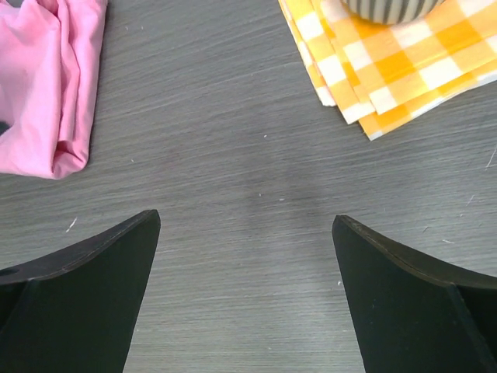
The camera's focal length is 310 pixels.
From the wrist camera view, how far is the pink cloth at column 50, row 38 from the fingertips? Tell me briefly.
Distance is 13.2 in.
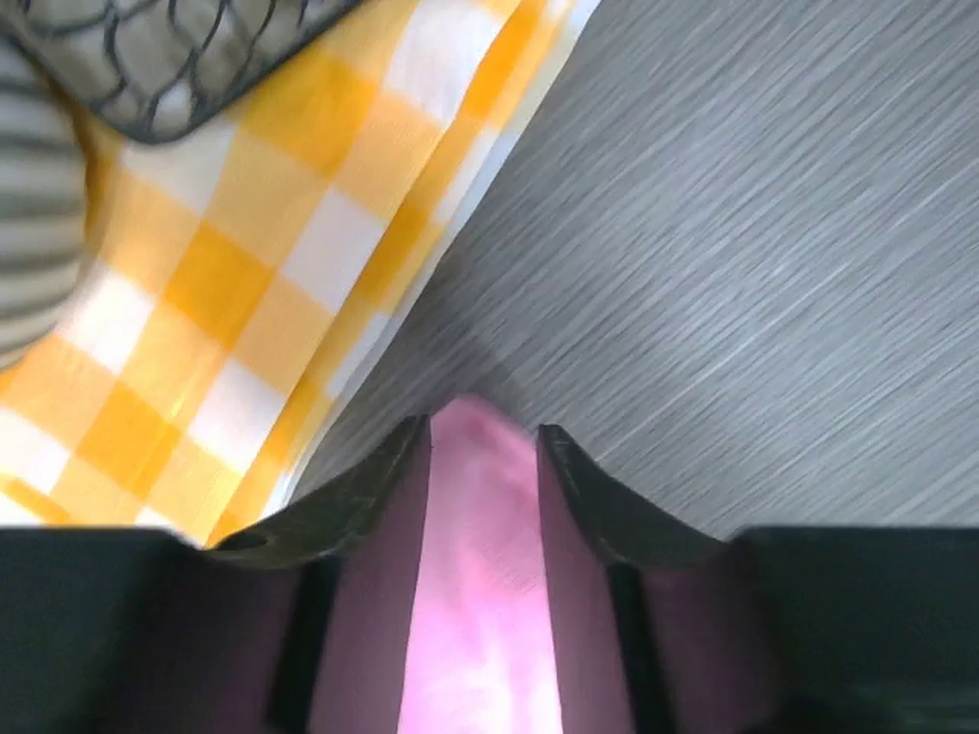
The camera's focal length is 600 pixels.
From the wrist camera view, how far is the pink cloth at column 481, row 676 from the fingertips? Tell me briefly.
Distance is 3.8 in.
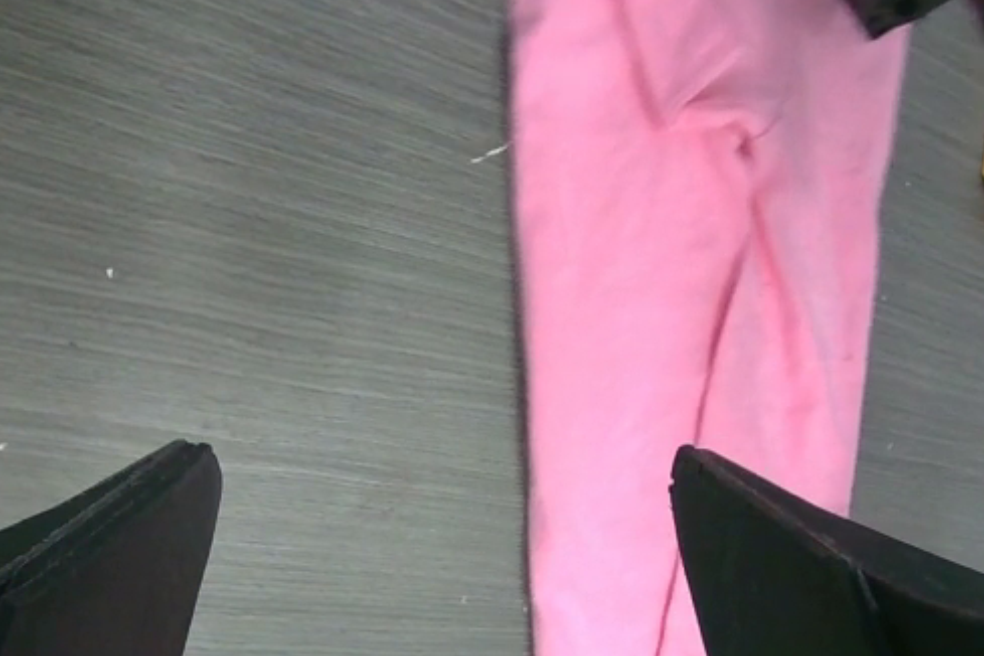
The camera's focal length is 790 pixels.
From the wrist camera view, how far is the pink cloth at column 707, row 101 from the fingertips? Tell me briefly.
Distance is 10.8 in.
